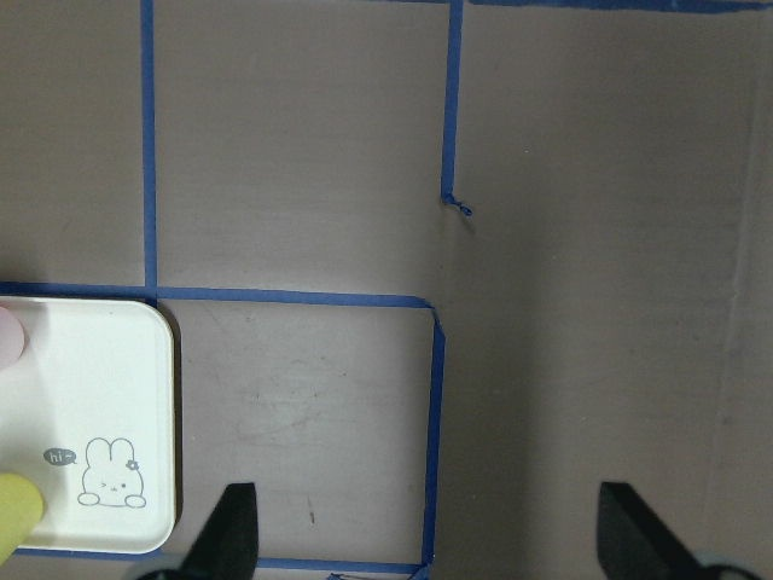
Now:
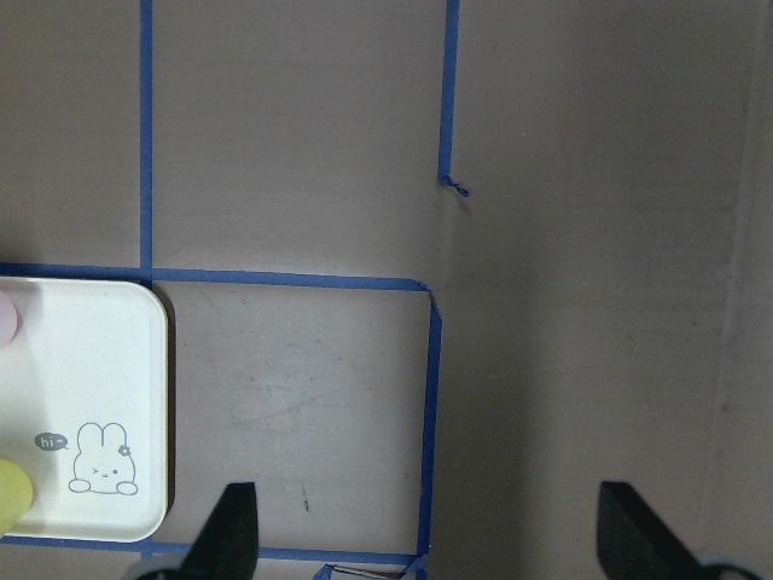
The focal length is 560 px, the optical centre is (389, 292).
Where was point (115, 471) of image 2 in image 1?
[123, 485]
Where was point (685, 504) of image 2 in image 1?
[685, 515]
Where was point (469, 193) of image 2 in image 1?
[471, 212]
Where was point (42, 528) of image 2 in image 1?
[53, 540]
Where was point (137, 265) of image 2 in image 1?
[142, 283]
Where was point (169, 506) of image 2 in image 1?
[177, 518]
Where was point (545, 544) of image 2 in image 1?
[547, 554]
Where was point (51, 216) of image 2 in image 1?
[56, 236]
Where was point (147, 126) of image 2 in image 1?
[150, 145]
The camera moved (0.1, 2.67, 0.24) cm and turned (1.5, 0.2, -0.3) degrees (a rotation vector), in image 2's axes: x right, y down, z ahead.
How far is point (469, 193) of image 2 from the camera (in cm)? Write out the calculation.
Same point in image 1: (471, 212)
Lens distortion: small
Corrected for the turn = (471, 212) rotated by (-1.5, -0.2, 0.3) degrees = (469, 227)
Disparity in y = 227 - 193 = 34 px
Pixels from centre = 227 - 292 = -65 px
Depth = (focal length * move down - pixels from centre * move ahead) / disparity = (560 * 2.67 - (-65) * 0.24) / 34 = (1495.2 - (-15.6)) / 34 = 1510.8 / 34 = 44.4 cm
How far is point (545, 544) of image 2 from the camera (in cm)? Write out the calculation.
Same point in image 1: (547, 554)
Lens distortion: small
Corrected for the turn = (547, 554) rotated by (-1.5, -0.2, 0.3) degrees = (545, 573)
Disparity in y = 573 - 544 = 29 px
Pixels from centre = 573 - 292 = 281 px
Depth = (focal length * move down - pixels from centre * move ahead) / disparity = (560 * 2.67 - 281 * 0.24) / 29 = (1495.2 - 67.44) / 29 = 1427.76 / 29 = 49.2 cm
